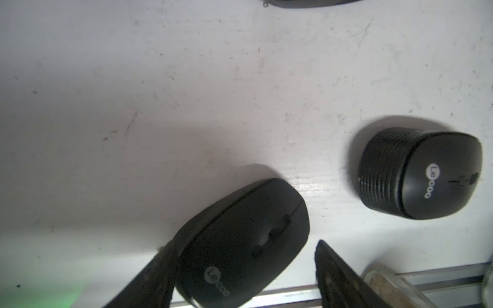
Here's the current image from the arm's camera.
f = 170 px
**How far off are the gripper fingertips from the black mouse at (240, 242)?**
Something like 8 mm.

